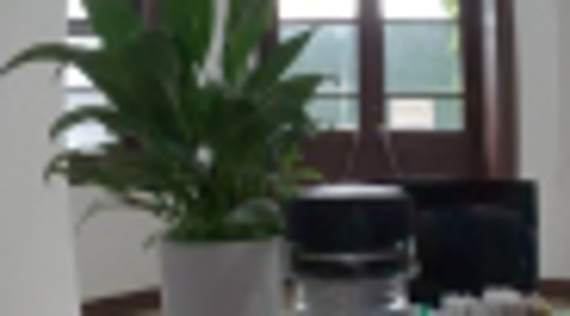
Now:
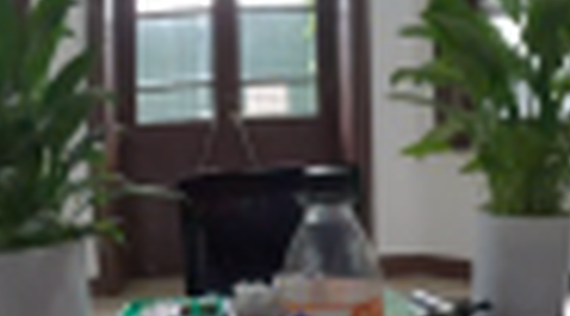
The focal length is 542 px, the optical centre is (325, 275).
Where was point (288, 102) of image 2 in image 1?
[432, 116]
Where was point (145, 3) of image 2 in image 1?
[288, 10]
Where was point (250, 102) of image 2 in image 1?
[395, 114]
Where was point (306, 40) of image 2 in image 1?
[450, 54]
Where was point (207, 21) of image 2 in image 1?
[350, 32]
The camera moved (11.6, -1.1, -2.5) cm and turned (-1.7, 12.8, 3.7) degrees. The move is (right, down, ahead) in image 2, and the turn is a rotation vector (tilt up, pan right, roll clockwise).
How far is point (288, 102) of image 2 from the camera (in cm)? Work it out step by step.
In image 1: (432, 116)
Lens distortion: too large to triangulate
Depth ≈ 365.6 cm
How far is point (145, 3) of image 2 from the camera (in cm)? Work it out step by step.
In image 1: (288, 10)
Lens distortion: too large to triangulate
Depth ≈ 333.2 cm
